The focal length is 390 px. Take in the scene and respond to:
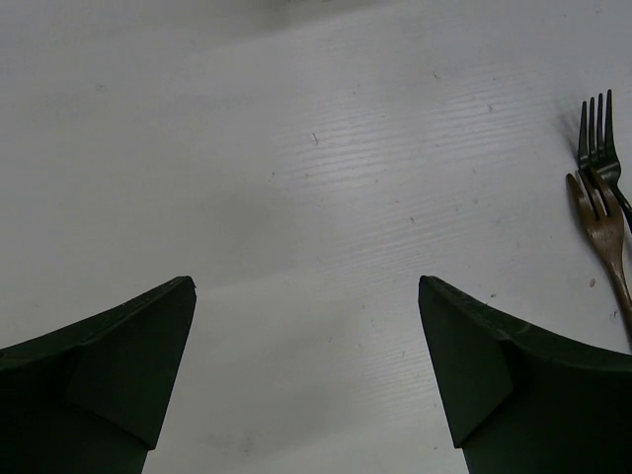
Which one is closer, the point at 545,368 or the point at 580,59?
the point at 545,368

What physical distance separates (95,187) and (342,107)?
16.0 centimetres

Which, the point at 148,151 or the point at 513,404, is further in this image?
the point at 148,151

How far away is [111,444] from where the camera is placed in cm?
9.1

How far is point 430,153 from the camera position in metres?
0.25

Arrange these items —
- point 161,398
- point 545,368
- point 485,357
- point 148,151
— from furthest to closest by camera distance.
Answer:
point 148,151, point 161,398, point 485,357, point 545,368

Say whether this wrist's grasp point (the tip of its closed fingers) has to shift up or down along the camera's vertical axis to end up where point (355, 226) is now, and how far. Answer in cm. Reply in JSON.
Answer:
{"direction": "up", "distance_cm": 2.6}

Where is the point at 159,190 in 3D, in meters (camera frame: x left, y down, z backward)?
(0.098, -0.032, -0.236)

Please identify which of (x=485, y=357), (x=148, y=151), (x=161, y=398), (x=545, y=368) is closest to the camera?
(x=545, y=368)

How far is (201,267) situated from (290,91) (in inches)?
4.82

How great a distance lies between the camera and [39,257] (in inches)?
9.13

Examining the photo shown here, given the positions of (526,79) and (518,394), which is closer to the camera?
(518,394)

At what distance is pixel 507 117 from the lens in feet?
0.82

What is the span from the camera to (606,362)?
0.06 m

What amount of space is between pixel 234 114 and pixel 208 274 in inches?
3.95

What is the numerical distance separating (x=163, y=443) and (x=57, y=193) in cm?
16.8

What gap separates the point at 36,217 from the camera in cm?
23.1

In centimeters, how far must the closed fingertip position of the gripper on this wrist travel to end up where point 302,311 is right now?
9.9

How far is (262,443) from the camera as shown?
0.804ft

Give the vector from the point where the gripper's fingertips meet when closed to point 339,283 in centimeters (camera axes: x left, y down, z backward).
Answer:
(-1.9, 1.0, -9.6)

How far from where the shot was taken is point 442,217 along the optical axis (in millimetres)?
249

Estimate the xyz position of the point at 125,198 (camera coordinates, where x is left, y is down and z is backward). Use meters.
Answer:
(0.118, -0.027, -0.235)

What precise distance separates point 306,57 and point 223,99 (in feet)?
0.19

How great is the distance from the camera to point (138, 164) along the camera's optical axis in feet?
0.77

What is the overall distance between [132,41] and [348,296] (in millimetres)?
205

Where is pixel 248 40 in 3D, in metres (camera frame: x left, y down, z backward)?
(0.044, -0.125, -0.238)

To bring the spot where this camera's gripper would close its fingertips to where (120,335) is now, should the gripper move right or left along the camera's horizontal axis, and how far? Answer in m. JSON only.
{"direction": "left", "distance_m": 0.043}
